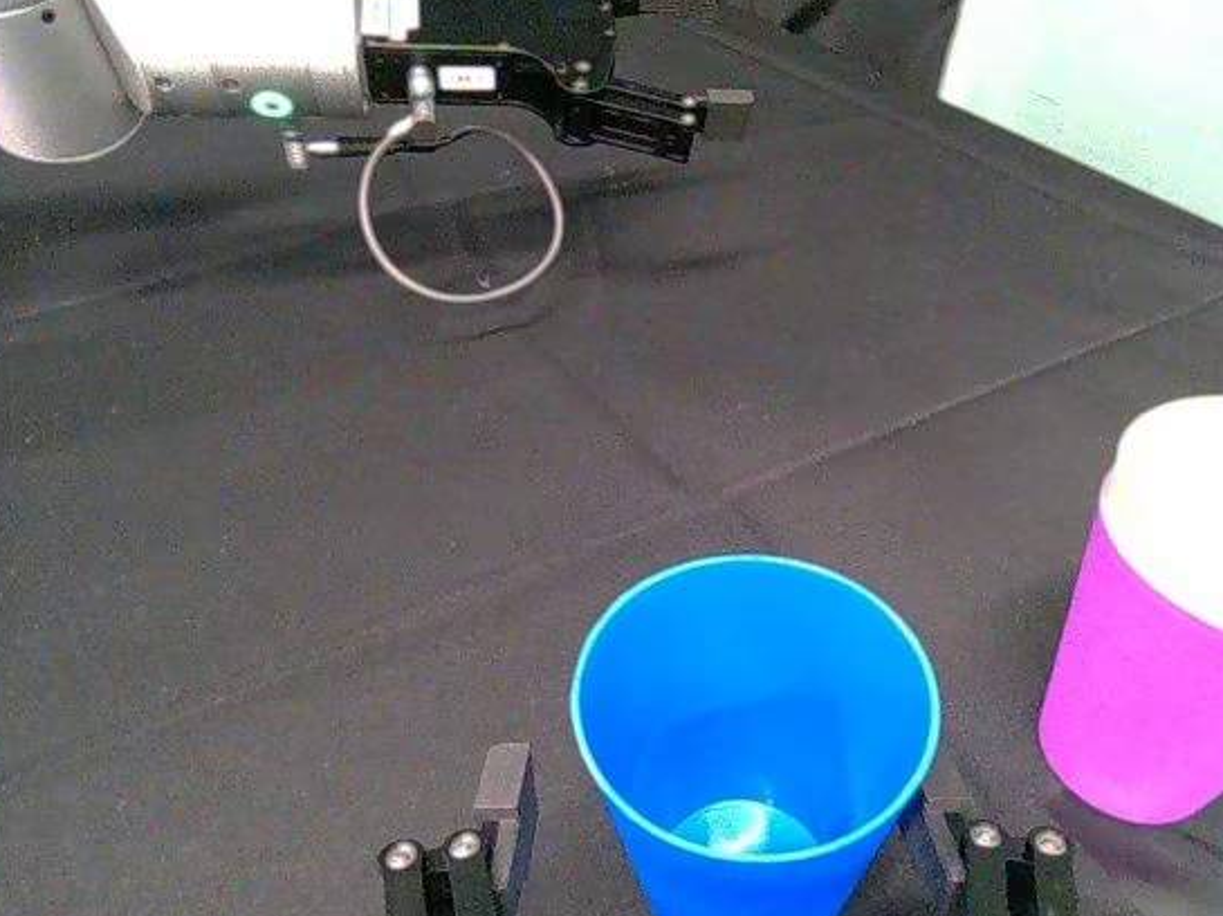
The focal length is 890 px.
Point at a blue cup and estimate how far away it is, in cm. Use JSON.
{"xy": [757, 701], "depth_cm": 20.4}
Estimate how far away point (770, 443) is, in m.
0.334
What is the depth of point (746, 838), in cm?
21.9
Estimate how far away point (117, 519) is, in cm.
30.6
